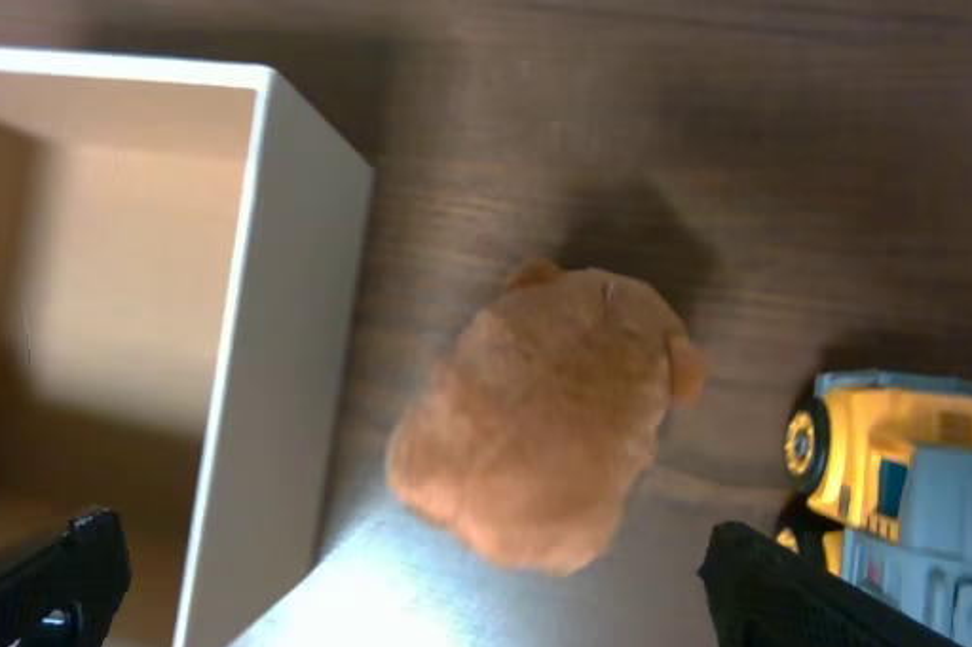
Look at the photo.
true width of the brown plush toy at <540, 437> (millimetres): 68
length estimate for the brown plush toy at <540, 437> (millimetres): 98
